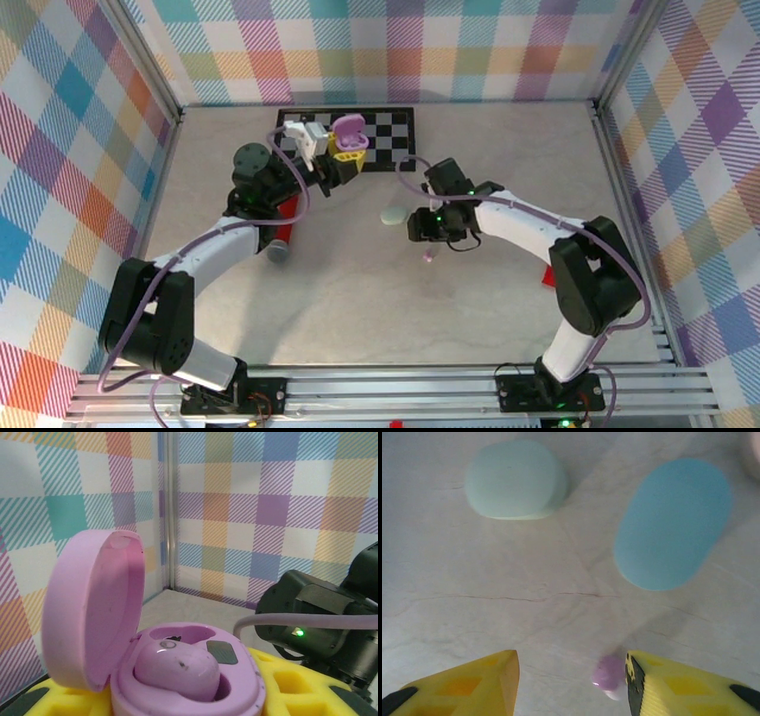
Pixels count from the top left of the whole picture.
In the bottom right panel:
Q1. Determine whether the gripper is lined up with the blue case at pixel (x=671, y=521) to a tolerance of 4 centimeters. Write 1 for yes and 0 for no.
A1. 0

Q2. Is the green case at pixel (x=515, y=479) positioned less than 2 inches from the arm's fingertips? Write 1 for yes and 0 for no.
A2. 0

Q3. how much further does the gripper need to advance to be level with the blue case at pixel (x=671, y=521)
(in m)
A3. Approximately 0.033 meters

